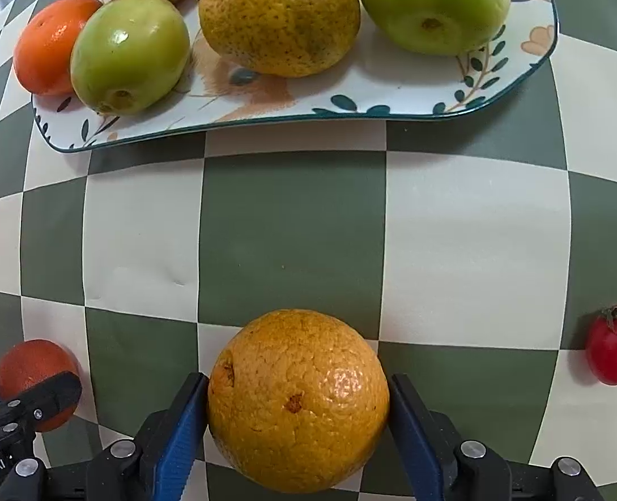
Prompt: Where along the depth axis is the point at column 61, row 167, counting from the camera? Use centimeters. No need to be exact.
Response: The depth is 17 centimeters.

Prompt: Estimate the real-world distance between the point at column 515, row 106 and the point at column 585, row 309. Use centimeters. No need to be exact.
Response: 9 centimeters

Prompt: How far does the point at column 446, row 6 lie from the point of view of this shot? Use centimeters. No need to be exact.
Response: That's 8 centimeters.

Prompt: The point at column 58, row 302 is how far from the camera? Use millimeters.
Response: The camera is 173 millimeters from the point at column 58, row 302.

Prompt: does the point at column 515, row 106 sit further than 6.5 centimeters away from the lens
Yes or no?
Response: yes

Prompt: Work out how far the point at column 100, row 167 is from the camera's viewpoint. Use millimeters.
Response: Depth: 165 millimeters.

